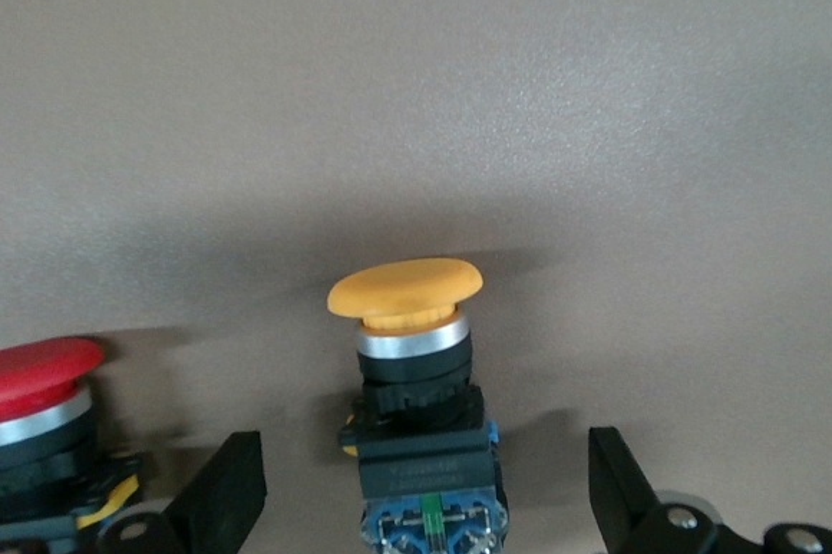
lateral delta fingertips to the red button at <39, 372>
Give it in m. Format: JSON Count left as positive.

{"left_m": 0.095}

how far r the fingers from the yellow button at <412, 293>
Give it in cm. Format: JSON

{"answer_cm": 5.5}

